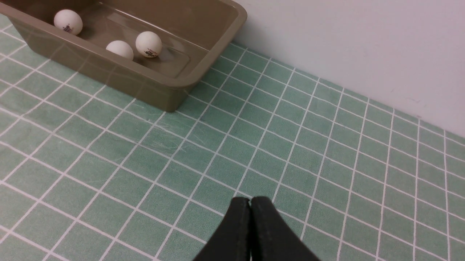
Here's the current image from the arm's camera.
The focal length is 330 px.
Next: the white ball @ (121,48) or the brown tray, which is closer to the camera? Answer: the white ball
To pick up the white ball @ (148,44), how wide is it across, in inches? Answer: 1.6 inches
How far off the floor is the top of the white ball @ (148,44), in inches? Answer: 1.5 inches
